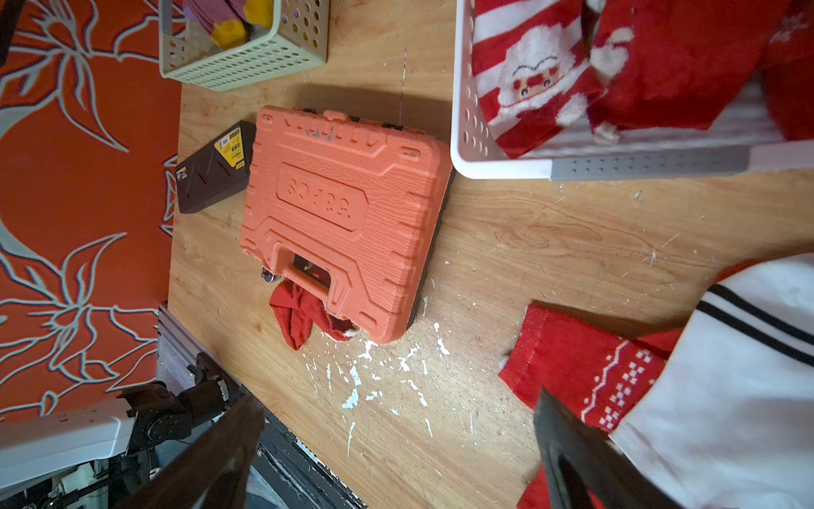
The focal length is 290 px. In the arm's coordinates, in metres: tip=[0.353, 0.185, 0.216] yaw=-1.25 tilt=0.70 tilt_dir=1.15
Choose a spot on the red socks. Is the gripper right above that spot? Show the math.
Red socks: at (529, 83)
Where the gripper would land: (513, 304)
Offset right in the picture ~ 0.018 m
Offset up in the picture ~ 0.162 m
Picture right, in the arm's axes = (cos(yaw), sin(yaw)) = (cos(-1.25), sin(-1.25)) = (0.315, -0.949)
Picture up, in the arm's axes = (-sin(yaw), cos(yaw)) = (0.949, 0.315)
Move = offset right * picture right + offset up * picture up = 0.018 * (0.315, -0.949) + 0.162 * (0.949, 0.315) = (0.159, 0.034) m
Goal = tip + move = (0.353, 0.185) + (0.159, 0.034) = (0.512, 0.219) m
Distance to move = sqrt(0.159**2 + 0.034**2) = 0.163 m
Lined up (within 0.02 m)? 0.163 >= 0.02, so no
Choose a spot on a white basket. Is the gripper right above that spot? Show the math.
White basket: at (501, 164)
Where the gripper would land: (513, 304)
Offset right in the picture ~ 0.008 m (measured parallel to the ground, though from here the point appears left of the landing spot)
Offset up in the picture ~ 0.100 m
Picture right, in the arm's axes = (cos(yaw), sin(yaw)) = (cos(-1.25), sin(-1.25)) = (0.315, -0.949)
Picture up, in the arm's axes = (-sin(yaw), cos(yaw)) = (0.949, 0.315)
Move = offset right * picture right + offset up * picture up = 0.008 * (0.315, -0.949) + 0.100 * (0.949, 0.315) = (0.097, 0.024) m
Goal = tip + move = (0.353, 0.185) + (0.097, 0.024) = (0.450, 0.209) m
Distance to move = sqrt(0.097**2 + 0.024**2) = 0.100 m
Lined up (within 0.02 m)? 0.100 >= 0.02, so no
